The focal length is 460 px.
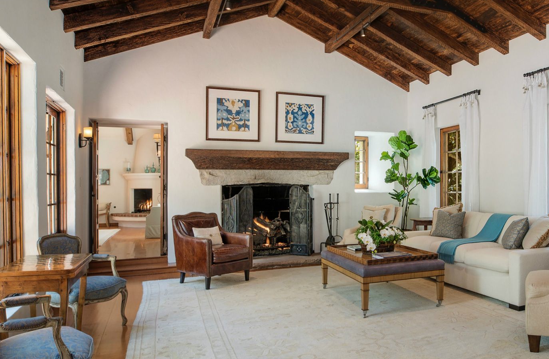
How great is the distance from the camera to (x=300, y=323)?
406 centimetres

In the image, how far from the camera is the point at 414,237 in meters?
6.06

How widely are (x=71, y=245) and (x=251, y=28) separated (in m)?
4.58

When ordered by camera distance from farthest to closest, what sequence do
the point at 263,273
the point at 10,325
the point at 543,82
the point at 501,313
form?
the point at 263,273 → the point at 543,82 → the point at 501,313 → the point at 10,325

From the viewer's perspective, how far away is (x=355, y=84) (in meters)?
7.88

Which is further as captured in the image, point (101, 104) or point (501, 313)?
point (101, 104)

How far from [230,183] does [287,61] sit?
2204 mm

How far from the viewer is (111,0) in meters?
5.38

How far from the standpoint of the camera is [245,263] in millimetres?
5826

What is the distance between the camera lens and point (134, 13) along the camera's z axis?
223 inches

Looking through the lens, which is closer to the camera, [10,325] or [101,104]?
[10,325]

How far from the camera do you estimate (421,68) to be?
24.8 ft

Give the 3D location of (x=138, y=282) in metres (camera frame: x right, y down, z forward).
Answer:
(-1.70, 1.31, 6.26)

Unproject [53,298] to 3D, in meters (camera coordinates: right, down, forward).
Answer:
(-1.59, 0.87, 3.69)

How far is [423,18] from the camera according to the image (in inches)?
243

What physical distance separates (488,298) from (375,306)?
1267 millimetres

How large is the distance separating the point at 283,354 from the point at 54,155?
12.3ft

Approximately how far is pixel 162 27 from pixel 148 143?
19.7ft

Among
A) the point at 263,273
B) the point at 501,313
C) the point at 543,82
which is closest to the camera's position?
the point at 501,313

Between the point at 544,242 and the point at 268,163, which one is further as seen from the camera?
the point at 268,163

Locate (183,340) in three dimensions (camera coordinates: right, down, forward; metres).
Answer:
(-0.69, 1.27, 3.79)

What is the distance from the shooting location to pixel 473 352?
3.15 meters

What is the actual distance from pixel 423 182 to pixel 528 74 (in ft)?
7.98
